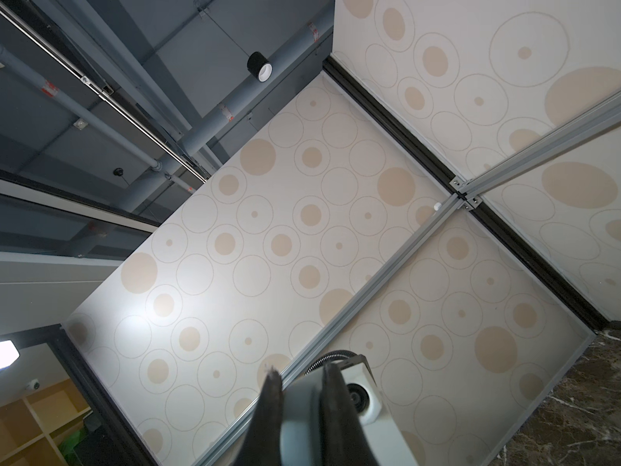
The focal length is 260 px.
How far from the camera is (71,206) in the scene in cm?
173.3

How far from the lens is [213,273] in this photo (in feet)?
2.319

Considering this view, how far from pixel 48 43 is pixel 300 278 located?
4.631 feet

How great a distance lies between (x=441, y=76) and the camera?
1.752ft

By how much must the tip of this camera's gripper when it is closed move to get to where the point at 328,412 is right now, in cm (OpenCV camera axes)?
(0.6, -0.6, -2.6)

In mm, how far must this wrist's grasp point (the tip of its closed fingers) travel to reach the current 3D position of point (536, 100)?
559

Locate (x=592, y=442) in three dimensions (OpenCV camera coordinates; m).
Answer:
(0.498, 0.346, 0.473)

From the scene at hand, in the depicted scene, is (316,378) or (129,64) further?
(129,64)

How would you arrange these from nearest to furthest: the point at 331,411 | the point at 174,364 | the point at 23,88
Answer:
the point at 331,411 < the point at 174,364 < the point at 23,88

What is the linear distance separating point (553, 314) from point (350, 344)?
1.708 feet

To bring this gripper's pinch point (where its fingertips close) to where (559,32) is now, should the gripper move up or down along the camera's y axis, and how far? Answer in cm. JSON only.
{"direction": "up", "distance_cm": 29.9}

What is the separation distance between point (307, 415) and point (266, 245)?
0.656m

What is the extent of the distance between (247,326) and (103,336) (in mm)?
390

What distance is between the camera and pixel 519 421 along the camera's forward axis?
61.3cm

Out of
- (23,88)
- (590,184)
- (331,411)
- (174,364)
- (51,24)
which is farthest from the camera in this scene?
(23,88)

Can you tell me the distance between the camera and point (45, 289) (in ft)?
7.037

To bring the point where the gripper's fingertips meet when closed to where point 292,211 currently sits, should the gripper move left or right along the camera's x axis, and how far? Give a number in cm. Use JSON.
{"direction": "left", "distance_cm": 4.8}

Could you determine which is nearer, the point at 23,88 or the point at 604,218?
the point at 604,218

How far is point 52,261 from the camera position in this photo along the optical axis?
2005 millimetres

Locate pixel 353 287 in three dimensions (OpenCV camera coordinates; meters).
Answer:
(0.113, 0.134, 0.697)

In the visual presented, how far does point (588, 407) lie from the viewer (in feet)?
1.697

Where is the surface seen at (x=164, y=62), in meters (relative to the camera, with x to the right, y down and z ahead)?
(-1.354, -1.469, 2.364)

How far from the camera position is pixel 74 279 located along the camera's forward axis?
230.2cm

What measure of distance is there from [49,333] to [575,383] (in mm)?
1243

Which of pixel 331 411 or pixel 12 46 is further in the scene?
pixel 12 46

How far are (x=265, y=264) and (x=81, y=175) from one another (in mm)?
2907

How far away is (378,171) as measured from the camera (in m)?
0.739
